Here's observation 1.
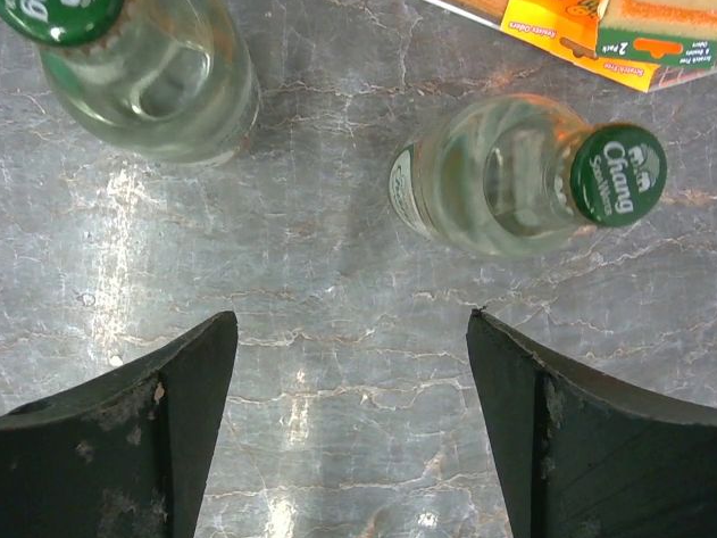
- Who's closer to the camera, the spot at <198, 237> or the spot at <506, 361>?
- The spot at <506, 361>.
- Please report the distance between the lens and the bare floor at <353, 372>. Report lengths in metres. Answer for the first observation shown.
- 0.292 meters.
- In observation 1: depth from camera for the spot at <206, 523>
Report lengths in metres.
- 0.297 meters.
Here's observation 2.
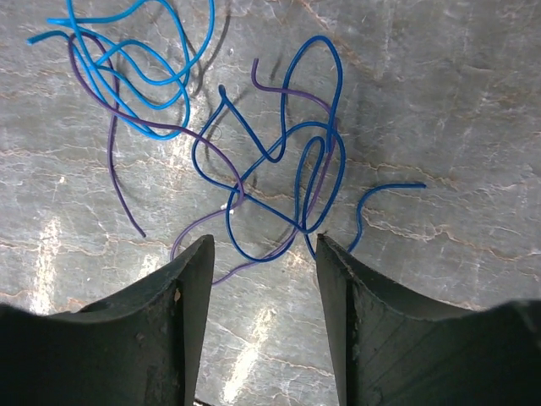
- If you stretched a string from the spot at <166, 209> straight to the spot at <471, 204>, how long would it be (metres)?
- 0.158 meters.
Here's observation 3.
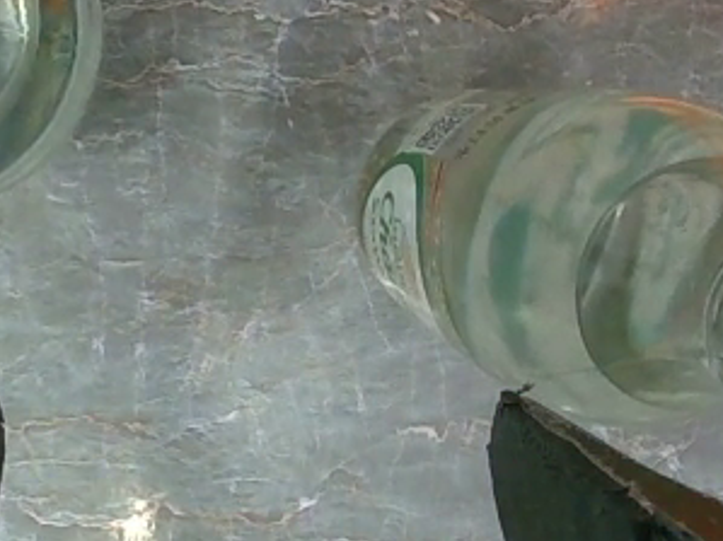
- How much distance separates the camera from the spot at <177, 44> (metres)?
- 0.260 meters.
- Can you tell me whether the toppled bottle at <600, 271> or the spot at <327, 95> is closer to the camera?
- The toppled bottle at <600, 271>.
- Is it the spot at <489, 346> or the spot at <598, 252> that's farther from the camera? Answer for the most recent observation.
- The spot at <489, 346>.
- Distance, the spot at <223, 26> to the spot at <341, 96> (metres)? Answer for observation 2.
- 0.062 meters.
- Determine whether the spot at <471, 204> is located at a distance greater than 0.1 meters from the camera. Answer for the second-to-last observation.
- Yes.
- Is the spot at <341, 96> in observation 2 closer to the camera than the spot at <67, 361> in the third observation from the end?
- Yes.
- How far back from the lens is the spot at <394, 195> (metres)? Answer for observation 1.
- 0.232 meters.
